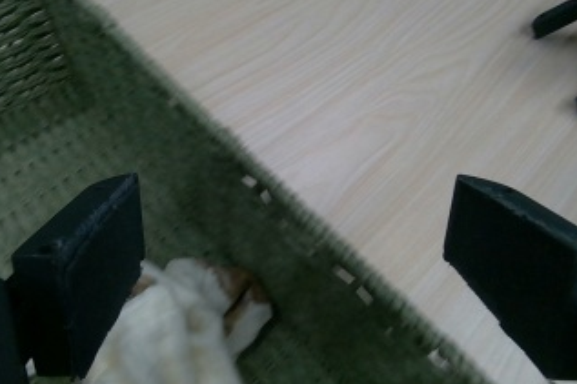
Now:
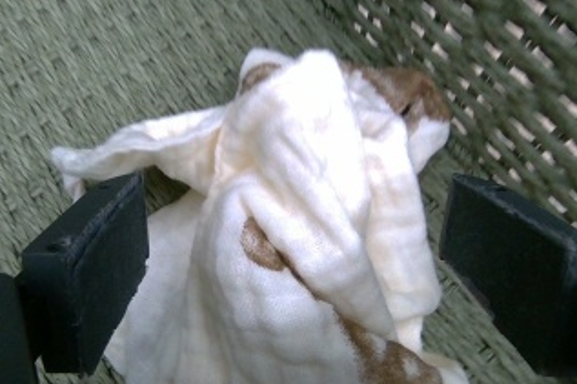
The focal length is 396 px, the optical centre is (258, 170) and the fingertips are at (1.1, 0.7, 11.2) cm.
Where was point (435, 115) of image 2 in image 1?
[259, 299]
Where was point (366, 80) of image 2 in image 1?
[215, 276]
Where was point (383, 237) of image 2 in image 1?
out of view
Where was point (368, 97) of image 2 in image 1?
[209, 294]
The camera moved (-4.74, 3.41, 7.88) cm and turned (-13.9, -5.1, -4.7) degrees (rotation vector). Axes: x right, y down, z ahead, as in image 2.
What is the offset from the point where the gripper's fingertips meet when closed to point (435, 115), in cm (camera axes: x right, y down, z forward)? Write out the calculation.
In image 1: (259, 299)
Lens distortion: small
With the camera's turn undone = (259, 299) rotated by (13.9, 5.1, 4.7) degrees = (287, 200)
Shift in x = 287 - 435 = -148 px
Pixels from centre = 287 - 258 = 29 px
Depth = (focal length × move right - pixels from centre × move ahead) / shift = (396 × (-4.74) - 29 × 7.88) / (-148) = (-1877.04 - 228.52) / (-148) = -2105.56 / (-148) = 14.2 cm
Right of the camera = (x - centre x) × depth / focal length = (435 - 258) × 14.2 / 396 = 6.3 cm
Down from the camera = (y - centre y) × depth / focal length = (115 - 170) × 14.2 / 396 = -2.0 cm
From the fingertips = (right, down, depth) - fingertips = (6.3, -2.0, 14.2) - (1.1, 0.7, 11.2) = (5.2, -2.7, 3.0) cm
Between the fingers? no
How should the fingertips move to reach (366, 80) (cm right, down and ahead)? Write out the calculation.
In image 1: (215, 276)
Lens distortion: small
With the camera's turn undone = (215, 276) rotated by (13.9, 5.1, 4.7) degrees = (247, 175)
Shift in x = 247 - 366 = -119 px
Pixels from centre = 247 - 258 = -11 px
Depth = (focal length × move right - pixels from centre × move ahead) / shift = (396 × (-4.74) - (-11) × 7.88) / (-119) = (-1877.04 - (-86.68)) / (-119) = -1790.36 / (-119) = 15.0 cm
Right of the camera = (x - centre x) × depth / focal length = (366 - 258) × 15.0 / 396 = 4.1 cm
Down from the camera = (y - centre y) × depth / focal length = (80 - 170) × 15.0 / 396 = -3.4 cm
From the fingertips = (right, down, depth) - fingertips = (4.1, -3.4, 15.0) - (1.1, 0.7, 11.2) = (3.0, -4.1, 3.8) cm
Between the fingers? no
